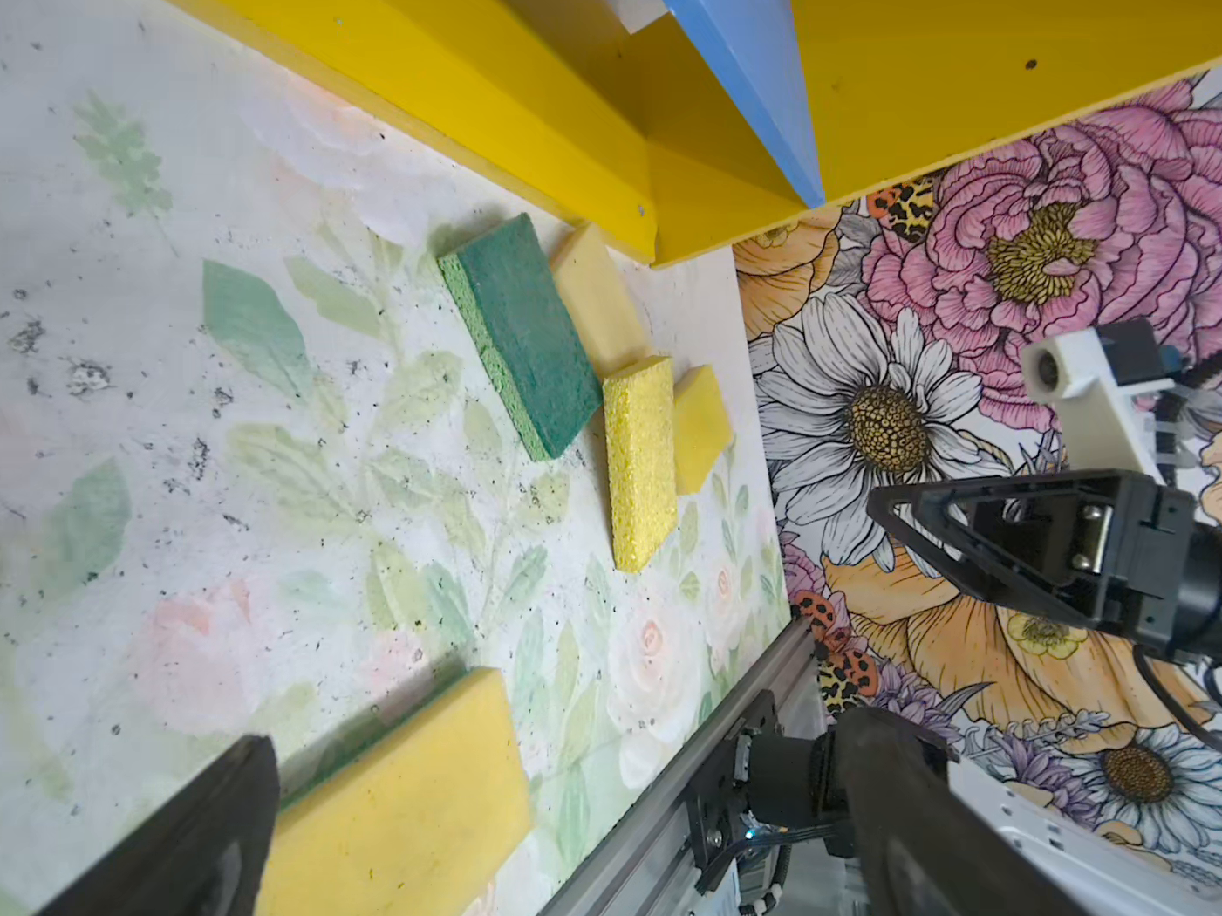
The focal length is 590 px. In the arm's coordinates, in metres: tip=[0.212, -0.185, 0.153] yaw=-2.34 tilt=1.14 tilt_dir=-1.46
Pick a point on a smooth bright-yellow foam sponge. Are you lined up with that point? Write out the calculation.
Smooth bright-yellow foam sponge: at (392, 846)
Where the gripper would land if it went straight down: (160, 718)
Offset right in the image ≈ 0.073 m
Offset up in the image ≈ -0.044 m
Image right, in the arm's axes = (cos(yaw), sin(yaw)) = (cos(-2.34), sin(-2.34)) = (-0.696, -0.718)
Image up, in the arm's axes = (-sin(yaw), cos(yaw)) = (0.718, -0.696)
Move = offset right * image right + offset up * image up = 0.073 * (-0.696, -0.718) + (-0.044) * (0.718, -0.696) = (-0.082, -0.022) m
Goal = tip + move = (0.212, -0.185) + (-0.082, -0.022) = (0.130, -0.207) m
Distance to move = sqrt((-0.082)^2 + (-0.022)^2) = 0.085 m
Lined up (within 0.02 m)? 0.085 >= 0.02, so no
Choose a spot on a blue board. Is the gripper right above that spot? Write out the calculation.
Blue board: at (736, 25)
Where the gripper would land if it went straight down: (160, 718)
Offset right in the image ≈ 0.138 m
Offset up in the image ≈ 0.285 m
Image right, in the arm's axes = (cos(yaw), sin(yaw)) = (cos(-2.34), sin(-2.34)) = (-0.696, -0.718)
Image up, in the arm's axes = (-sin(yaw), cos(yaw)) = (0.718, -0.696)
Move = offset right * image right + offset up * image up = 0.138 * (-0.696, -0.718) + 0.285 * (0.718, -0.696) = (0.109, -0.297) m
Goal = tip + move = (0.212, -0.185) + (0.109, -0.297) = (0.321, -0.482) m
Distance to move = sqrt(0.109^2 + (-0.297)^2) = 0.316 m
Lined up (within 0.02 m)? 0.316 >= 0.02, so no
